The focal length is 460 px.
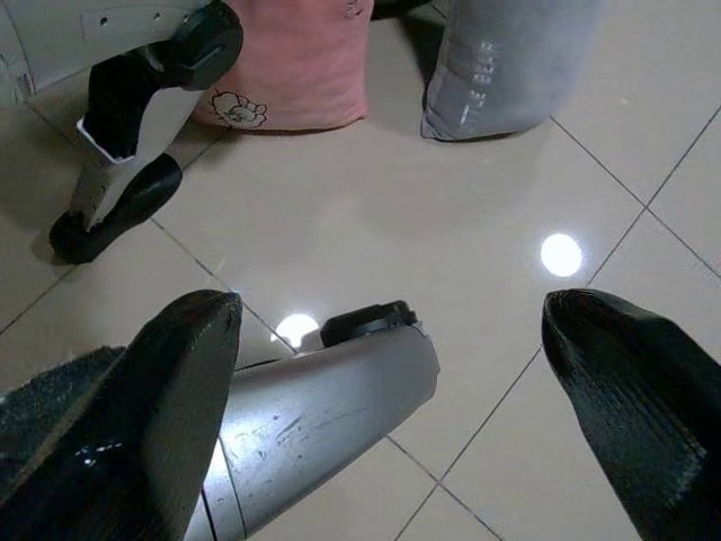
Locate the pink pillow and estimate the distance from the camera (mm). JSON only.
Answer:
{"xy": [299, 58], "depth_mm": 534}

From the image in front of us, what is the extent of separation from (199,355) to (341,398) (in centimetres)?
15.9

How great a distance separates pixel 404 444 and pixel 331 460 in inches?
18.41

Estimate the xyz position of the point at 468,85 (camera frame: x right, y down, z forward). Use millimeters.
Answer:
(153, -249, 634)

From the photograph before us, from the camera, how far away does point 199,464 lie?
81 mm

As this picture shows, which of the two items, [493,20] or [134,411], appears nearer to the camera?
[134,411]

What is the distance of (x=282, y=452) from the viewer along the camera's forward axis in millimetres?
189

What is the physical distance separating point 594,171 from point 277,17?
58.1 centimetres

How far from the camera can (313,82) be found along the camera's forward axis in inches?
22.94

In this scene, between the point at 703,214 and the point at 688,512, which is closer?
the point at 688,512

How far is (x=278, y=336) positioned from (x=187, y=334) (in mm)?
577

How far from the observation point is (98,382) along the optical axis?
0.067 m

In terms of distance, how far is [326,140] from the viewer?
694mm

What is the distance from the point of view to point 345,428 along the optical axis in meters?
0.222

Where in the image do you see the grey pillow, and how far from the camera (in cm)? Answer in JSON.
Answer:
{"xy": [507, 58], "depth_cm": 58.7}

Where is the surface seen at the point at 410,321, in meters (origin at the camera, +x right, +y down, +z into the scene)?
(0.041, 0.044, 0.355)

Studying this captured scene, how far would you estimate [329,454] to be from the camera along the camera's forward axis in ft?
0.686

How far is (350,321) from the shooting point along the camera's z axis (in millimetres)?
341

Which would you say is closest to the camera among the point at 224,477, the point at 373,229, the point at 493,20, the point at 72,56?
the point at 224,477
